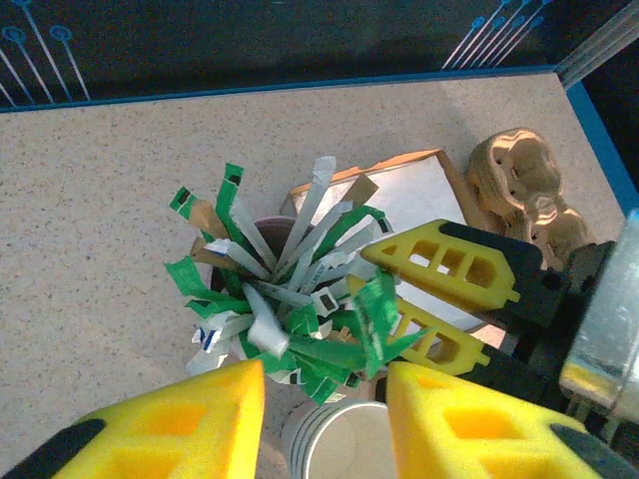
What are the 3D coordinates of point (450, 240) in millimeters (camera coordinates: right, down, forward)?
(52, 1, 153)

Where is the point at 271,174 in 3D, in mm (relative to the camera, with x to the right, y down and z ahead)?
(-59, -78, 472)

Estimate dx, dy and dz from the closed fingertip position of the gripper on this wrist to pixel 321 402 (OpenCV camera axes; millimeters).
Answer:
(0, 51, 109)

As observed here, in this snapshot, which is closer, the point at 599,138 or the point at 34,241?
the point at 34,241

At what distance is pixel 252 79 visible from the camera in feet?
1.651

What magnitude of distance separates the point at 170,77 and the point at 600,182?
66.4 centimetres

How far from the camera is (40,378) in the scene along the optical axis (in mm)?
350

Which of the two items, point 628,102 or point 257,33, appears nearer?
point 257,33

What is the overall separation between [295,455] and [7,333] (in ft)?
0.947

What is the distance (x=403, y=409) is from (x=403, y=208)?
0.406 meters

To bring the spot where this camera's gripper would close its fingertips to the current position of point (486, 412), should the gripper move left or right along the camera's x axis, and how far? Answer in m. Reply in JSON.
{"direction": "right", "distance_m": 0.029}

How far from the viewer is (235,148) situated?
1.536 ft

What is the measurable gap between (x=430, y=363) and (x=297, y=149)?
0.393 meters

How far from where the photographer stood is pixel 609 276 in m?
0.117

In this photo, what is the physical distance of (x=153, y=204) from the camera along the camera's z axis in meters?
0.423

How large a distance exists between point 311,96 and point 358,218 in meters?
0.332

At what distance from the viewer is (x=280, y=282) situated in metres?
0.249

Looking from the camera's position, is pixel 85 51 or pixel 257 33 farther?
pixel 257 33

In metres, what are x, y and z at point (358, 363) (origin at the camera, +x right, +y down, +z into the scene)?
(0.018, 0.056, 0.174)

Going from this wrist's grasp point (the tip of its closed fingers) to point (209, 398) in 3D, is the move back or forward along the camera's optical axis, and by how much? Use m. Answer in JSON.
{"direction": "back", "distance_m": 0.022}

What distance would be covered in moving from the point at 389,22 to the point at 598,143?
0.451 meters

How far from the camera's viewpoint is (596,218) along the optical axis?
1.970 feet

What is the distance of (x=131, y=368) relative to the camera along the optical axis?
1.220 feet

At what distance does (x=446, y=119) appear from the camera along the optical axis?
1.885 feet

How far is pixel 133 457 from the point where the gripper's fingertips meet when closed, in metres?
0.046

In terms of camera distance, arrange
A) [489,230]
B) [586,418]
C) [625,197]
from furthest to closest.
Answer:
[625,197] > [489,230] > [586,418]

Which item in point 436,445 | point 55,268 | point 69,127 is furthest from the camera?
point 69,127
